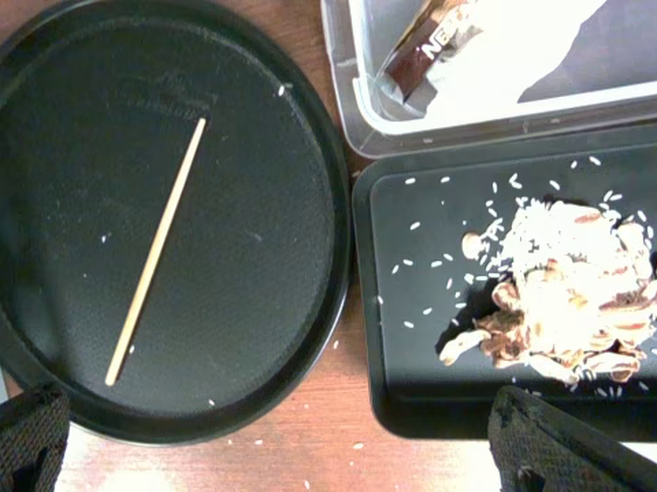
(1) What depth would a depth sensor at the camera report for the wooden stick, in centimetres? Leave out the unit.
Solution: 38.3
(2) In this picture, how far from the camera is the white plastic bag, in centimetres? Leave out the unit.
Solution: 26.2
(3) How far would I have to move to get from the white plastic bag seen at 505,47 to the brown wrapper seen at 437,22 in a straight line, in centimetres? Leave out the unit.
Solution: 4.3
